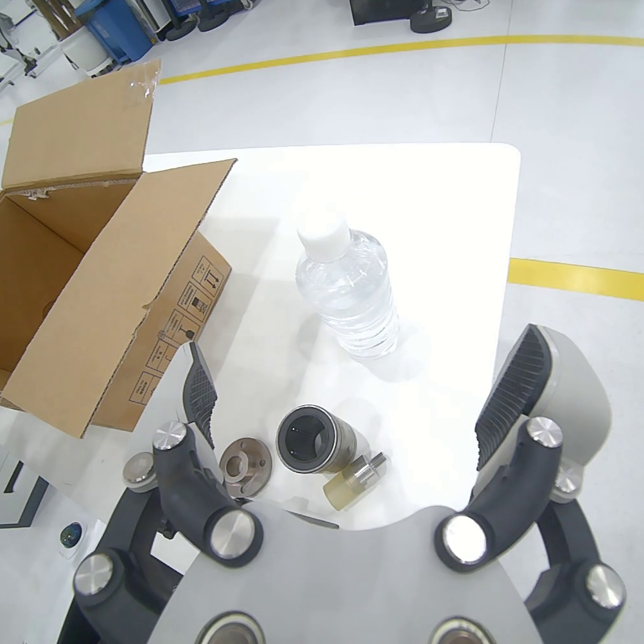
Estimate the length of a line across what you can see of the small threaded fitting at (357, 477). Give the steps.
Actual size ≈ 5.8 cm
Edge pixels: (329, 500), (384, 456)
Size in the image = √((384 - 329)² + (500 - 456)²) = 70 px
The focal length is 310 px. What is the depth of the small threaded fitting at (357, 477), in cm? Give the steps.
Distance = focal length · actual size / size in the image = 310 · 5.8 / 70 = 25.7 cm
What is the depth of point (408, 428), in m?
0.28
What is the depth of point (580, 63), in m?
1.41
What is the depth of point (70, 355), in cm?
20.0
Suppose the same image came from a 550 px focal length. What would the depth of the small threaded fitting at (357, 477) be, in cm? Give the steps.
Distance = focal length · actual size / size in the image = 550 · 5.8 / 70 = 45.6 cm
